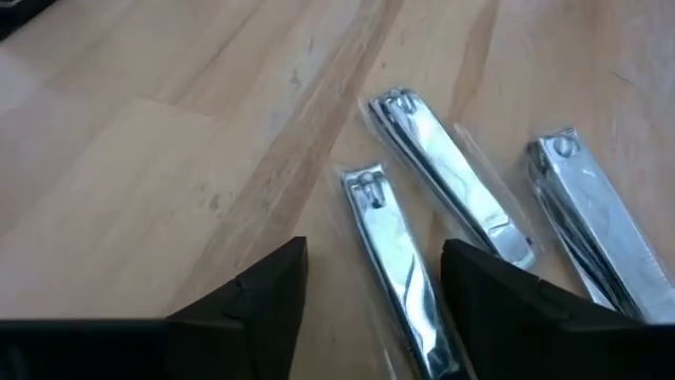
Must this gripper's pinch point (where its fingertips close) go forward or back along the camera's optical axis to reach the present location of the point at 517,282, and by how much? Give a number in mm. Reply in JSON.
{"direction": "back", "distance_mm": 37}

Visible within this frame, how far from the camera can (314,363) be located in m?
0.09

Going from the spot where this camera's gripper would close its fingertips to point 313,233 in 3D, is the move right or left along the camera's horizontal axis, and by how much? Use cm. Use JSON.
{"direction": "left", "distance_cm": 1.8}

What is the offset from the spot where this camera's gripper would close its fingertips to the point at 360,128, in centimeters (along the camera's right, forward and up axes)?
(-0.3, 0.6, 4.0)

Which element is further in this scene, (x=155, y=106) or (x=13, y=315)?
(x=155, y=106)

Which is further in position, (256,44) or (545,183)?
(256,44)

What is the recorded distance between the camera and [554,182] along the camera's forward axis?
9.8cm

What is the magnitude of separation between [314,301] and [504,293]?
0.05 meters

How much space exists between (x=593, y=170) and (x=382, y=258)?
6.4 cm

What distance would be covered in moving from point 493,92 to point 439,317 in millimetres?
81

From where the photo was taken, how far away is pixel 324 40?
0.443ft

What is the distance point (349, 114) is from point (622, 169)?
8.8 cm

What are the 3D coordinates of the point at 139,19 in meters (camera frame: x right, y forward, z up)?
(-0.086, 0.145, 0.074)

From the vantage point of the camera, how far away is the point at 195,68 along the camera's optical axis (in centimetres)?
13.1

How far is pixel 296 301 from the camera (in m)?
0.09

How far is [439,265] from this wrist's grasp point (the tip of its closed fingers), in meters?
0.02

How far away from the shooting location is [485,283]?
7.7 cm

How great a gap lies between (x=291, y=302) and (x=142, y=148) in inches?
3.00

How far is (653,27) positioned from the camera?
0.13 metres

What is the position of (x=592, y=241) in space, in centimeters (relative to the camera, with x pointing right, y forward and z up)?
(6.8, 9.1, -1.3)

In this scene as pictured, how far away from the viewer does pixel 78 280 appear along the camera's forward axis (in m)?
0.10

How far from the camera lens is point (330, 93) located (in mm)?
123

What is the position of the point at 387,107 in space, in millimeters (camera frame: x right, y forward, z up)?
(16, 113, 28)

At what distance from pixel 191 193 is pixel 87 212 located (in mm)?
33
